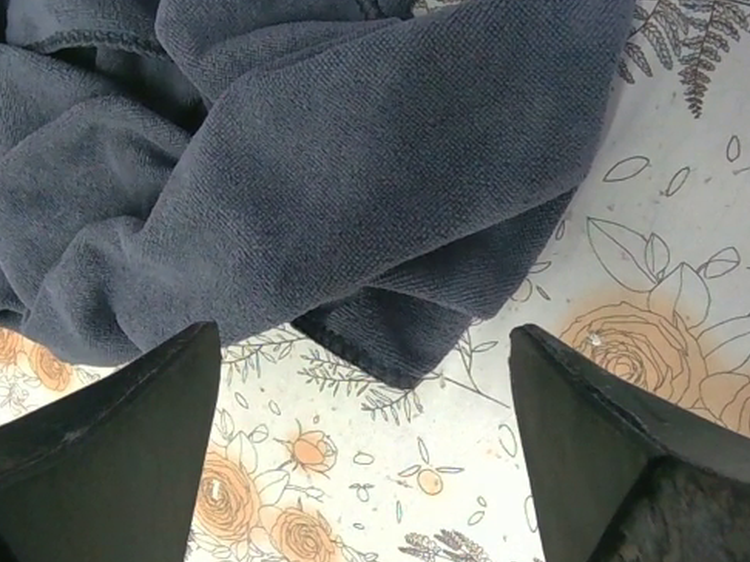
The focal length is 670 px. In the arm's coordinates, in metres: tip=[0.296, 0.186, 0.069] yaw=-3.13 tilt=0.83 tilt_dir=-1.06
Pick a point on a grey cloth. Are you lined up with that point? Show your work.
Grey cloth: at (244, 155)
Where the gripper would land if lowered vertically: (434, 295)
Gap right in the picture ≈ -0.048 m
Gap up in the picture ≈ 0.038 m
Picture right, in the arm's axes = (cos(yaw), sin(yaw)) = (cos(-3.13), sin(-3.13)) = (-1.000, -0.012)
Picture up, in the arm's axes = (-sin(yaw), cos(yaw)) = (0.012, -1.000)
Move = gap right × picture right + gap up × picture up = -0.048 × (-1.000, -0.012) + 0.038 × (0.012, -1.000) = (0.048, -0.037) m
Goal = tip + move = (0.296, 0.186) + (0.048, -0.037) = (0.344, 0.149) m
Length of the move = √(0.048² + (-0.037)²) = 0.061 m
Lined up (within 0.02 m)? 0.061 ≥ 0.02, so no
